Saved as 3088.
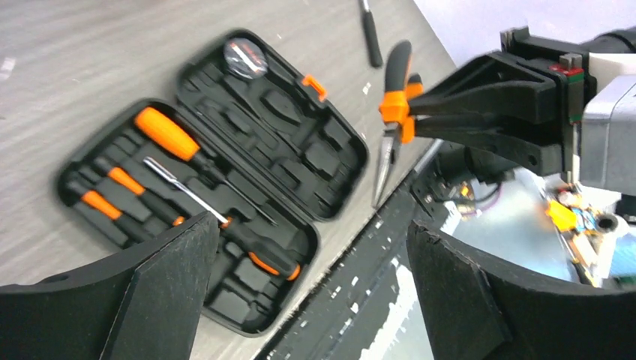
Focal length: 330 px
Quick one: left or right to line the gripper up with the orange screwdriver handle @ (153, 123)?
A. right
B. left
B
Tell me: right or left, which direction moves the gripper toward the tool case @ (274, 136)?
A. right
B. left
B
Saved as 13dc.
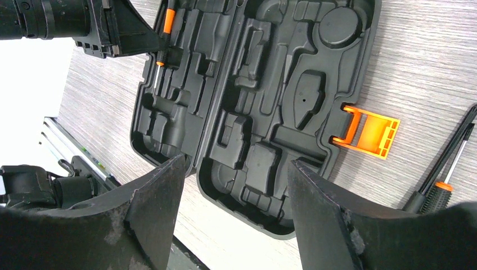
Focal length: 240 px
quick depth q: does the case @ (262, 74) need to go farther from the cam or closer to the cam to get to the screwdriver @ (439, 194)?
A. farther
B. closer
B
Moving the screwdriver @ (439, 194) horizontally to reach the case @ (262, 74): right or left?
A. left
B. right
A
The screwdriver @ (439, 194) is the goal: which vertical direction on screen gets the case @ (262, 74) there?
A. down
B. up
A
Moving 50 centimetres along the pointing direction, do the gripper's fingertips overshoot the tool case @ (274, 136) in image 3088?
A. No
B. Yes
B
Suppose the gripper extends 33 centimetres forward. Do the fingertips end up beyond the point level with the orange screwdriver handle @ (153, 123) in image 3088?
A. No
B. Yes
B
